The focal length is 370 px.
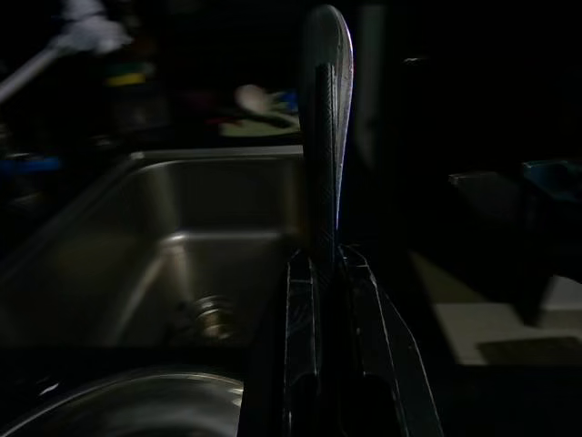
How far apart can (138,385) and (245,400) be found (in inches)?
7.07

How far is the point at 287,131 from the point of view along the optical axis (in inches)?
31.57

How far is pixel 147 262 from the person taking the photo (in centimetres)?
73.1

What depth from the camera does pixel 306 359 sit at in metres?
0.069

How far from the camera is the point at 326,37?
110 mm

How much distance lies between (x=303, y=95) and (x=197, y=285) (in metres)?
0.696

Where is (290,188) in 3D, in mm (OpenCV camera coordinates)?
(-10, -49, 754)

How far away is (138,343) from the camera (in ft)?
1.917

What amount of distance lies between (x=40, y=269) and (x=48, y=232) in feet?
0.187

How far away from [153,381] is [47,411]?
0.052m

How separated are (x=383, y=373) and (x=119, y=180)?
0.698 m

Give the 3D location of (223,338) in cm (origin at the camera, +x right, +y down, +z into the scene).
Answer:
(-12.1, 21.2, 62.2)

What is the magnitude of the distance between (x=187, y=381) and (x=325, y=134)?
18.9 cm

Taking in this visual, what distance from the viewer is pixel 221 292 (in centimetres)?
72.4

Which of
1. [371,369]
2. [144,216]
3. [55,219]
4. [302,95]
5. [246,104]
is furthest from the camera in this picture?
[246,104]

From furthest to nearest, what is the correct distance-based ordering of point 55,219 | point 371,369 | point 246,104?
point 246,104, point 55,219, point 371,369

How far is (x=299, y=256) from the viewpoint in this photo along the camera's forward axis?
98mm

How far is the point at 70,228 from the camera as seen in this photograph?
538 millimetres

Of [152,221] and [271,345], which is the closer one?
[271,345]

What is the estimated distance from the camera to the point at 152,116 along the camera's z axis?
2.865 feet

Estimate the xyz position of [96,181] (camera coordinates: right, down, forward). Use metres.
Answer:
(-0.337, -0.051, 0.630)

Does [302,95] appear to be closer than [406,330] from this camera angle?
No
